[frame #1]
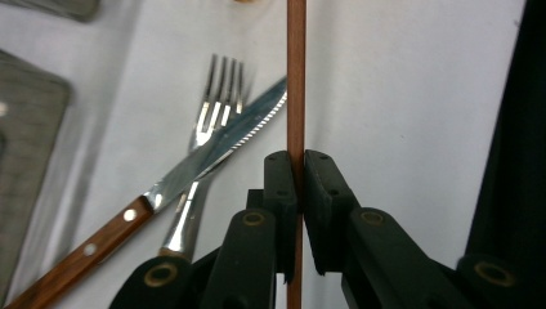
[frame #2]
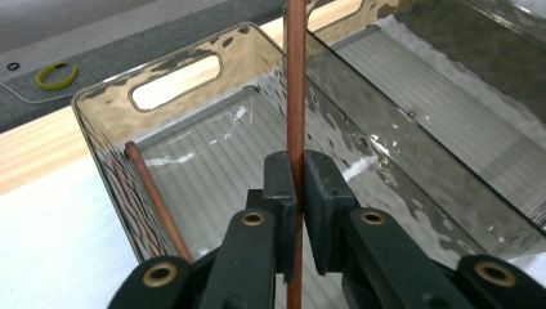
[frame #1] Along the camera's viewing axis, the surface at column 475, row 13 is 16.1 centimeters out.
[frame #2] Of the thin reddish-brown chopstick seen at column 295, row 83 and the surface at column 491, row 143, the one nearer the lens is the thin reddish-brown chopstick seen at column 295, row 83.
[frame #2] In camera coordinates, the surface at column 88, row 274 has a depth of 20.8 centimeters.
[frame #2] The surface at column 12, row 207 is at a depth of 23.3 centimeters.
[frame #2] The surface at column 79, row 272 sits 20.9 centimeters from the camera.
